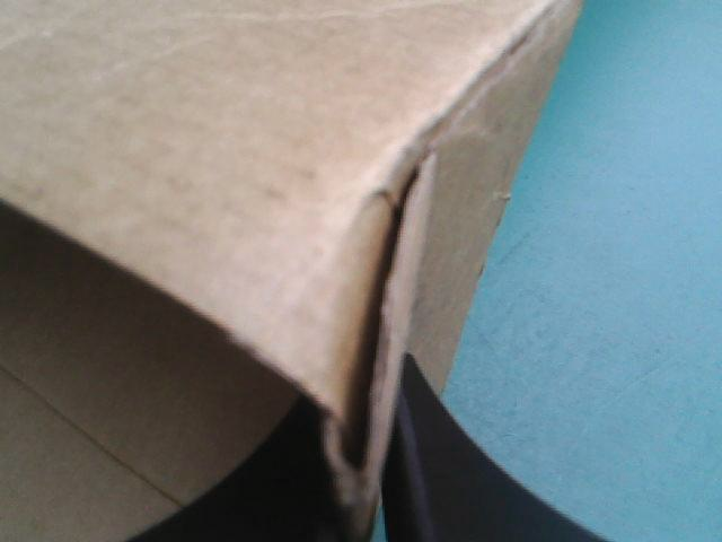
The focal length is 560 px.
### What is the distance between the camera and the spot at <414, 409>?
(A) 3.6 inches
(B) 5.4 inches
(A) 3.6 inches

### How far are the spot at <625, 382> and the spot at <556, 507> from each other?
(A) 0.4 inches
(B) 2.5 inches
(C) 0.7 inches
(D) 1.3 inches
(B) 2.5 inches

### Quick one: the spot at <610, 509> or the spot at <602, 273>, which is farther out from the camera?
(A) the spot at <610, 509>
(B) the spot at <602, 273>
(B) the spot at <602, 273>

### closest to cam between the spot at <530, 313> and the spot at <556, 507>?
(A) the spot at <556, 507>
(B) the spot at <530, 313>
(A) the spot at <556, 507>

